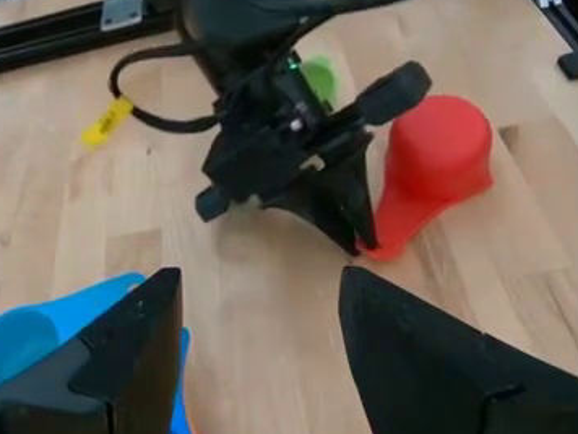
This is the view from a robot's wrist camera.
> Suppose you drive the end effector forward by 14 cm. Would you still come up short of the light blue cup at x=33, y=327? (yes/no)
Yes
> Tell me the distance from the viewpoint to the red cup at x=440, y=145. Measure in centimetres. Digits only.
37.5
> Do you need to move left to be aligned with the light blue cup at x=33, y=327? (yes/no)
Yes
> Is the red cup at x=440, y=145 positioned to the left or right of the gripper in this frame?
right
